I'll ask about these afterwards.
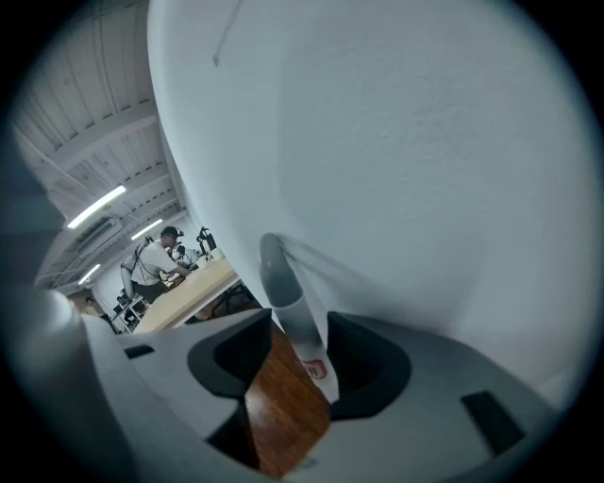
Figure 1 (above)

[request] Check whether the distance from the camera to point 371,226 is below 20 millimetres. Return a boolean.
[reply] false
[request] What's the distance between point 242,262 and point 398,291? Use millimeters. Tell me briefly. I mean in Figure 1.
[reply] roughly 221 millimetres
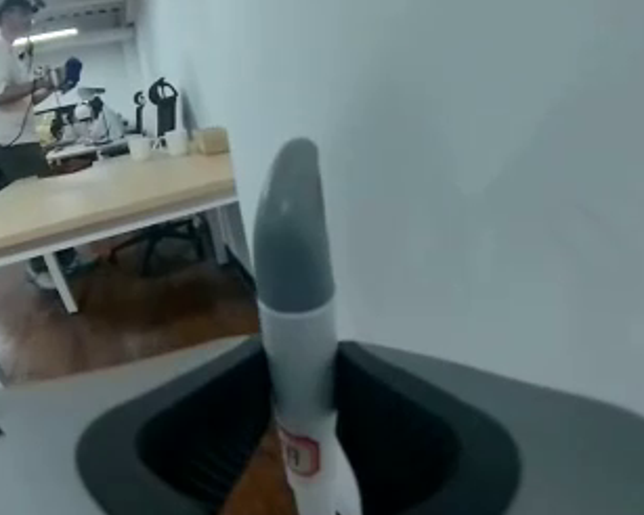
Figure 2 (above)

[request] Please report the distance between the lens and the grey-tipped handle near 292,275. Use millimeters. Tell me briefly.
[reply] About 83 millimetres.
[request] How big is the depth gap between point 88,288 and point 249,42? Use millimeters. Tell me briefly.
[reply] I'd say 1525 millimetres.
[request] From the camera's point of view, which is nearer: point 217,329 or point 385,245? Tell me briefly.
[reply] That's point 385,245.
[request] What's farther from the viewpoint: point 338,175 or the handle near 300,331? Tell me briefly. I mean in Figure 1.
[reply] It would be the handle near 300,331.
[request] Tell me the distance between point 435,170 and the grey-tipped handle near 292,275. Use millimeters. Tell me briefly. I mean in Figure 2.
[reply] ~101 millimetres
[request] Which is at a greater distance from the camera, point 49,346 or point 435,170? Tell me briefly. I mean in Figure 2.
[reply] Point 49,346 is further.
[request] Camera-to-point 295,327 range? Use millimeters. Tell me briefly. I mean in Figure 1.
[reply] Maybe 88 millimetres.
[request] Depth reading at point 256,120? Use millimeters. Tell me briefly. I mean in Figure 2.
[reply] 300 millimetres, roughly.
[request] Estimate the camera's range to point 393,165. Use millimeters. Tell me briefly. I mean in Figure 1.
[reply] 30 millimetres.
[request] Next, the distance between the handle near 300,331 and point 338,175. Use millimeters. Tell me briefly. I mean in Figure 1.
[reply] 96 millimetres or so.
